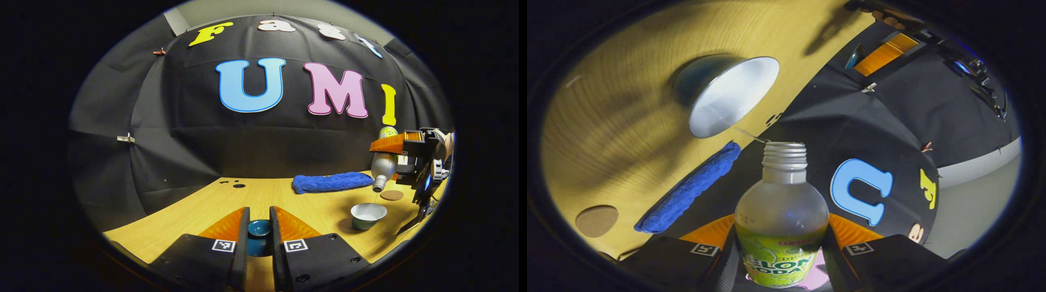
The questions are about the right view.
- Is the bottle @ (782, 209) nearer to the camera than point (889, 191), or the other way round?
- the bottle @ (782, 209)
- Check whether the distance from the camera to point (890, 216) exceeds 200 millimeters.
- yep
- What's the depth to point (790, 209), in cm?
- about 8.6 centimeters
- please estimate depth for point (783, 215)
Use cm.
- about 8.3 centimeters
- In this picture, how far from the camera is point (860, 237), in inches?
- about 3.2 inches
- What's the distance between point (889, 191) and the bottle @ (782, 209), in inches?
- about 27.1 inches
